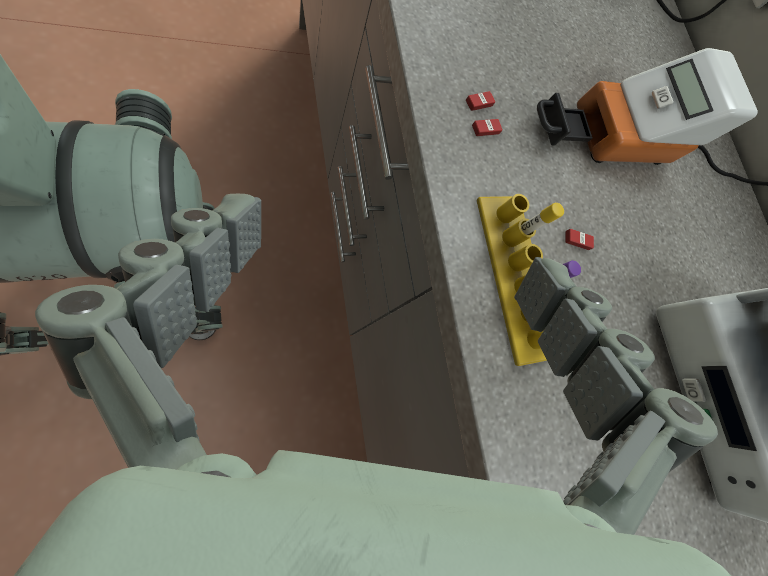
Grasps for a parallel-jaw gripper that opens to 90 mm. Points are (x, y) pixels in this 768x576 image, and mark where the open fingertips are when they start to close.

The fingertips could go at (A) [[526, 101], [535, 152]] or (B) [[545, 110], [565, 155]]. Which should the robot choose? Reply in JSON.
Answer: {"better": "A", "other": "finger_hits_object"}

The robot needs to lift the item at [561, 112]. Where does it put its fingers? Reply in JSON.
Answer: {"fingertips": [[530, 99], [548, 156]]}

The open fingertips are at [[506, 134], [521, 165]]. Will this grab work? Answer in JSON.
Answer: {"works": false, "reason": "misses"}

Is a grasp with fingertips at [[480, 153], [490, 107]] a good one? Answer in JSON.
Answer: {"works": false, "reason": "blocked"}

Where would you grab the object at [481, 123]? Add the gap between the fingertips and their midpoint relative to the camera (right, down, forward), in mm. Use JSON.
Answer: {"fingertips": [[480, 116], [491, 143]], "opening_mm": 39, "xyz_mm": [132, -205, 443]}

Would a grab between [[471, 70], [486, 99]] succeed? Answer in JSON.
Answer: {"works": false, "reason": "finger_hits_object"}

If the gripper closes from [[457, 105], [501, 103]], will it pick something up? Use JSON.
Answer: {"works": true}

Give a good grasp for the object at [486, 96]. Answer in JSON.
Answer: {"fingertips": [[472, 90], [486, 115]]}

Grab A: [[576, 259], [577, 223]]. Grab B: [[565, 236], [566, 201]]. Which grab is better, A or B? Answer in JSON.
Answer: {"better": "A", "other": "finger_hits_object"}

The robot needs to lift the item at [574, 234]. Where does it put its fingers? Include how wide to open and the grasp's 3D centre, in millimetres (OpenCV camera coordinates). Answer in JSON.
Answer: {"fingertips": [[577, 227], [577, 254]], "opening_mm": 39, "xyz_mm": [249, -61, 441]}

